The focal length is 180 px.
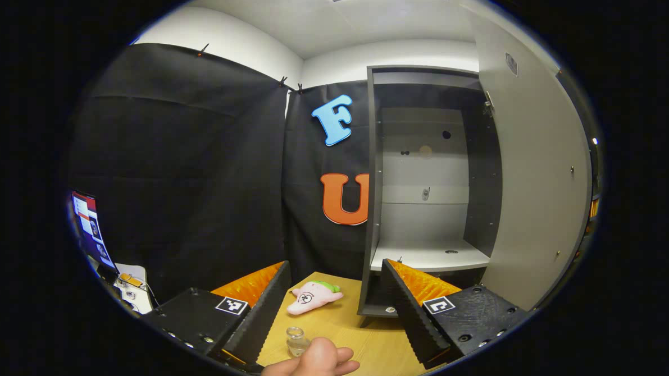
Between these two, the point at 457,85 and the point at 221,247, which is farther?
the point at 221,247

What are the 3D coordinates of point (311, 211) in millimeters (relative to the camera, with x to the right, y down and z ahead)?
(-131, 151, 1009)

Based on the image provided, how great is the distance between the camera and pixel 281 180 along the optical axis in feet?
3.620

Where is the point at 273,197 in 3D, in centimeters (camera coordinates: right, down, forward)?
(-37.1, 6.6, 105.4)

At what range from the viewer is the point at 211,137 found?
0.722 metres

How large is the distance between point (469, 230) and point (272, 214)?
3.341 feet

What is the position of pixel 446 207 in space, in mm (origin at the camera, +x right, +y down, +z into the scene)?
(415, 87, 574)

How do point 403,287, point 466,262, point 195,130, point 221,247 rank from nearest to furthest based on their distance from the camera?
point 403,287 < point 466,262 < point 195,130 < point 221,247

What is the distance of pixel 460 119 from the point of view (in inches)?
22.26

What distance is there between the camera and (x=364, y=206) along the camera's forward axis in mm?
894

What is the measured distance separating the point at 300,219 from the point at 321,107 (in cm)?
83.1

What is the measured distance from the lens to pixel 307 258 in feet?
3.334

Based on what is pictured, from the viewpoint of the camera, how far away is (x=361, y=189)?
91.5 cm

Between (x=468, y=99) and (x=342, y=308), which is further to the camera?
(x=342, y=308)

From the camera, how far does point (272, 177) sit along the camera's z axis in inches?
41.25

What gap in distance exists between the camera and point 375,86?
472 mm

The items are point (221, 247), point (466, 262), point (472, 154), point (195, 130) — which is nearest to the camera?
point (466, 262)

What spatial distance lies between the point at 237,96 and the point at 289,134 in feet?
1.514

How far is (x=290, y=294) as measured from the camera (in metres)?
0.698

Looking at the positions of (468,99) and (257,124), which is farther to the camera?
(257,124)

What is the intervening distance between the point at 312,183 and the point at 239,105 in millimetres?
685

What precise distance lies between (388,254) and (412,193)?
0.913 feet

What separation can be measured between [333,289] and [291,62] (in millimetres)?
2573
